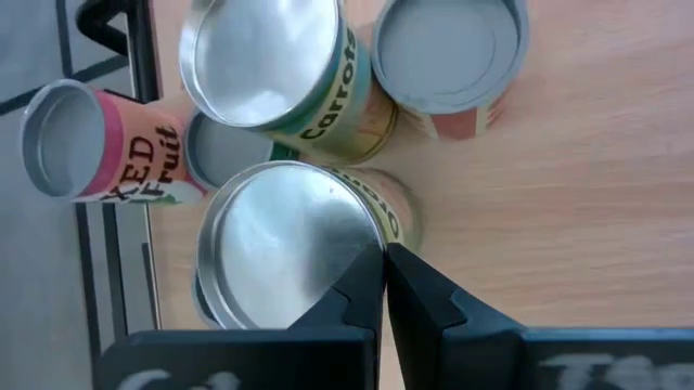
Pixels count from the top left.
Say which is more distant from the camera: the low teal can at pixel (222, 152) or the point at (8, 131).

the point at (8, 131)

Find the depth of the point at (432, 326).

2.5 inches

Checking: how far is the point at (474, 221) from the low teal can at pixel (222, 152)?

5.9 inches

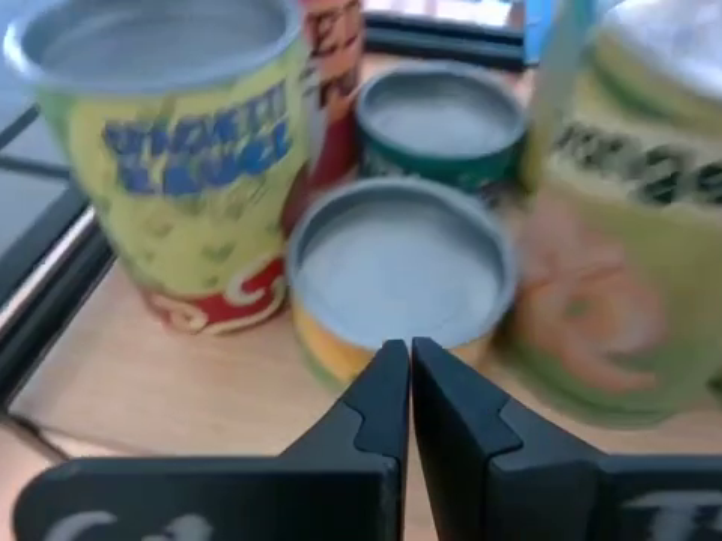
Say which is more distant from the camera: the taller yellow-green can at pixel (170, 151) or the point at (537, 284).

the point at (537, 284)

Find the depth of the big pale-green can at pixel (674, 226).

3.5 inches

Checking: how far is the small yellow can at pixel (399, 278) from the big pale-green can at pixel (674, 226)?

2.7 inches

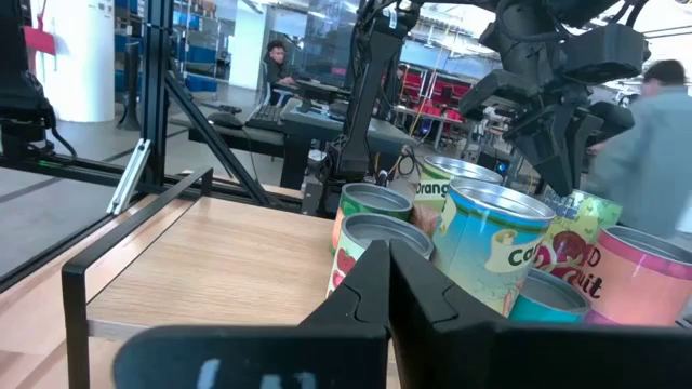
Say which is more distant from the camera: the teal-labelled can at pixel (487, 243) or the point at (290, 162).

the point at (290, 162)

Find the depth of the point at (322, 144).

45.7 inches

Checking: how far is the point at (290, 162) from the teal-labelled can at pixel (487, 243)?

40.1 inches

